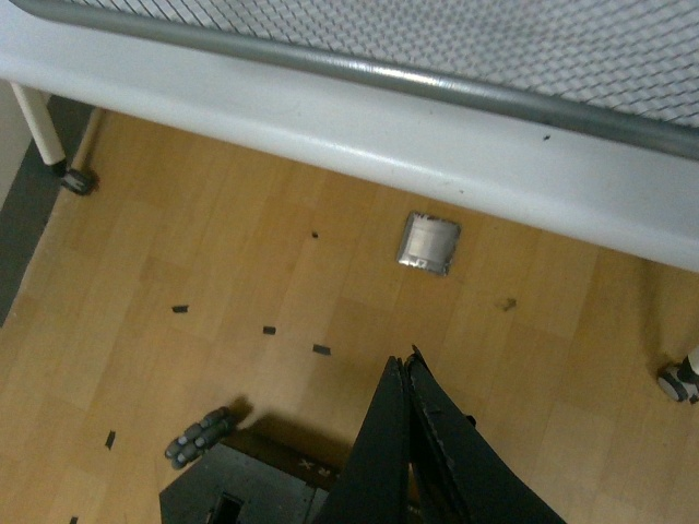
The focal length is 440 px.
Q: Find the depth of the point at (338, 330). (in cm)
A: 93.0 centimeters.
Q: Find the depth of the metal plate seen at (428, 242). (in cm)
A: 93.1 centimeters.
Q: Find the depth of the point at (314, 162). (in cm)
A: 20.3 centimeters.
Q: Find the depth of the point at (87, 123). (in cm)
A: 104.1 centimeters.
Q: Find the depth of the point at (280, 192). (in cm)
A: 98.4 centimeters.
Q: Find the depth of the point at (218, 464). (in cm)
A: 76.5 centimeters.
